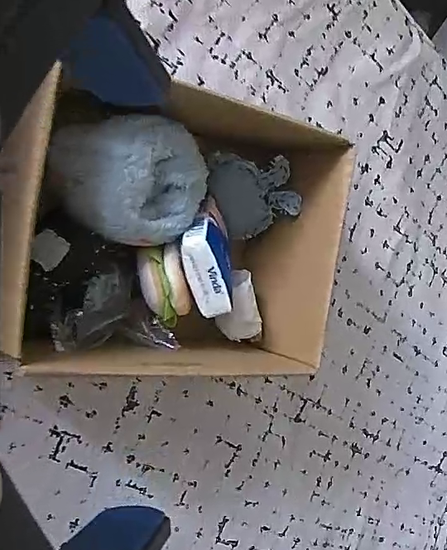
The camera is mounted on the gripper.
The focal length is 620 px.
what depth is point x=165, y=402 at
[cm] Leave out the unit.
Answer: 43.5
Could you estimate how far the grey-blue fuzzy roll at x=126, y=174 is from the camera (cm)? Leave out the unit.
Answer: 32.9
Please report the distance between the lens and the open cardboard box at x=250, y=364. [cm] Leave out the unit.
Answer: 37.8
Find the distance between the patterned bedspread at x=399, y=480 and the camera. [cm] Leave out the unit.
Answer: 61.4
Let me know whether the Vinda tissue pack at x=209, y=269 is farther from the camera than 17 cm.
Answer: yes
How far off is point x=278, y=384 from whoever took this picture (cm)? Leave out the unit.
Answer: 49.6
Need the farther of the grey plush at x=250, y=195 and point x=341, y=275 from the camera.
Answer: point x=341, y=275
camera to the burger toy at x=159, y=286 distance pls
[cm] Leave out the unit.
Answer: 35.7
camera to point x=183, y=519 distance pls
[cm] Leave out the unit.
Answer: 45.3
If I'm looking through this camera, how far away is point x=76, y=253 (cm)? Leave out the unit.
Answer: 33.5
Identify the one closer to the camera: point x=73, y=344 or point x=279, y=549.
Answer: point x=73, y=344
